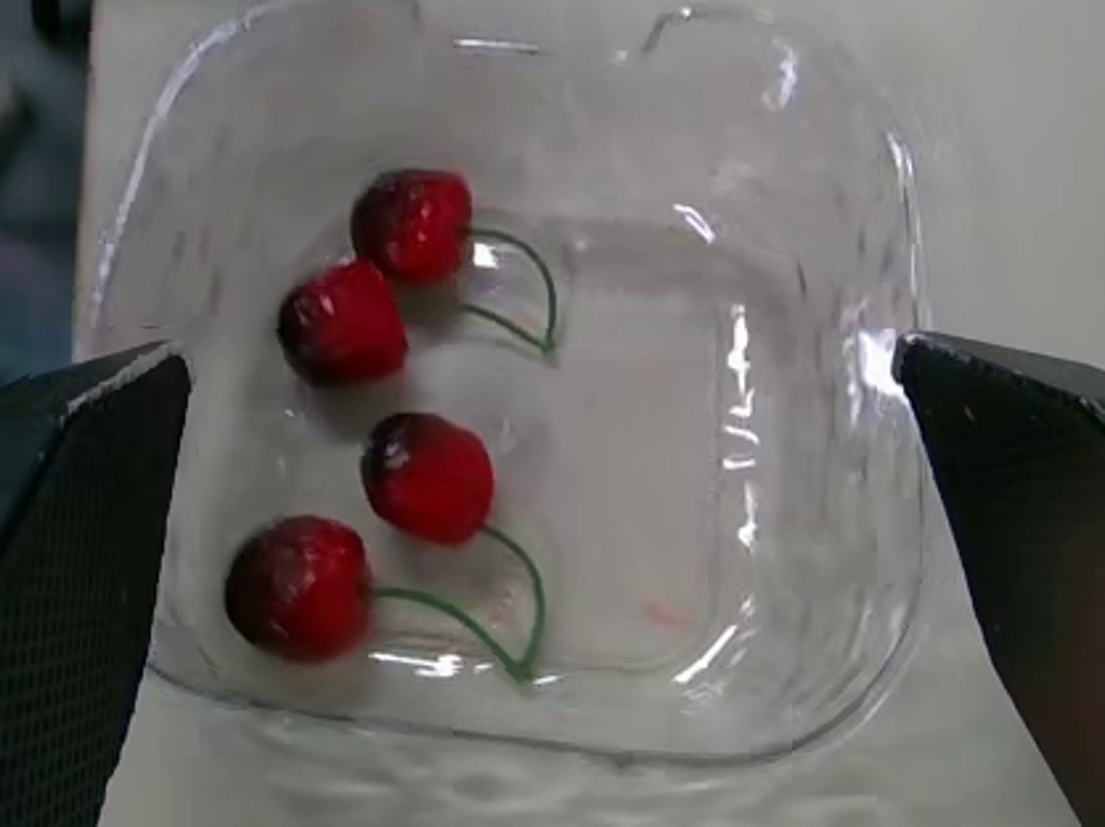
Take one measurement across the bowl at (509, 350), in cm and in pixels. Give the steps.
True span ≈ 18.6 cm
Edge pixels: (484, 734), (530, 47)
Span in pixels = √((530 − 484)² + (734 − 47)²) = 689 px
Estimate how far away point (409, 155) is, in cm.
29.4
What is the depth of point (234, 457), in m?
0.26
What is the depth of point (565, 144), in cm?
29.1
